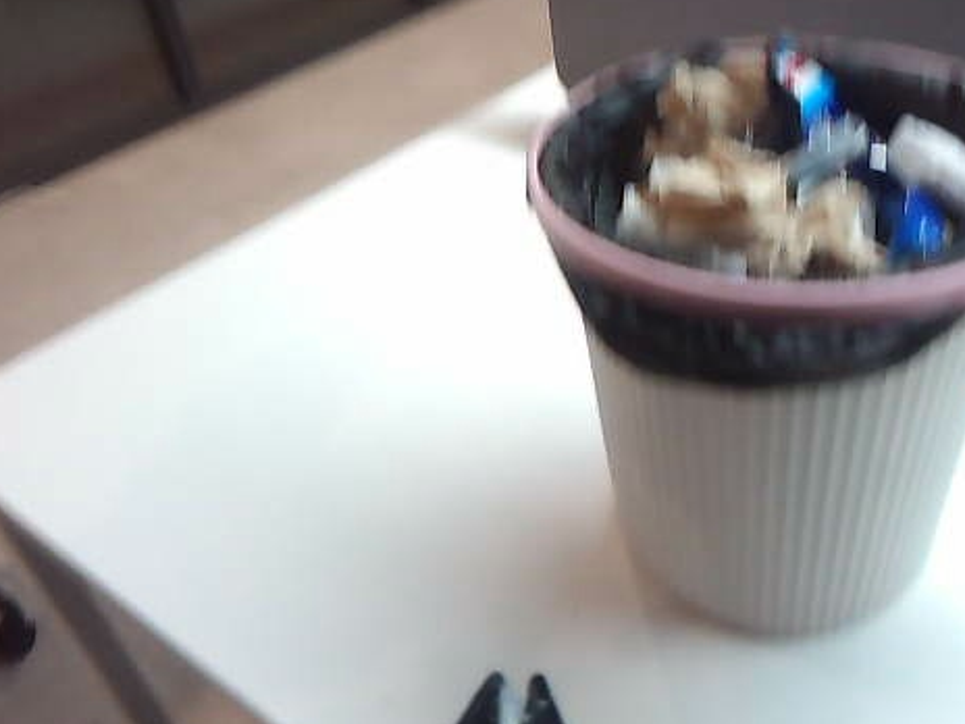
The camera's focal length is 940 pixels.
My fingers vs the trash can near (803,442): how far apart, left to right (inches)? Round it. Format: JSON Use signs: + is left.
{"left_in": -4}
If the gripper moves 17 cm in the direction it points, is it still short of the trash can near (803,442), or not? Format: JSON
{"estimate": true}
